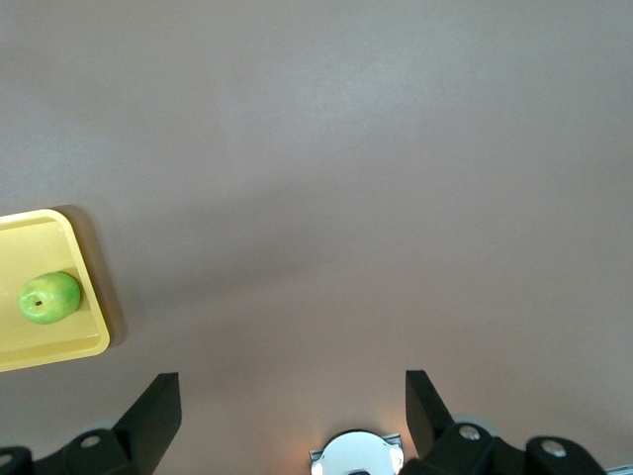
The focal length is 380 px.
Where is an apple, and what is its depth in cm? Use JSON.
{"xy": [49, 297], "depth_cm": 59.9}
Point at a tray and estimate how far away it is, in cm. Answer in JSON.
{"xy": [45, 346], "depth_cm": 68.8}
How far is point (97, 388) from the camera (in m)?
0.721
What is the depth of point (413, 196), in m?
0.643
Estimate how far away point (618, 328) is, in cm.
72.2
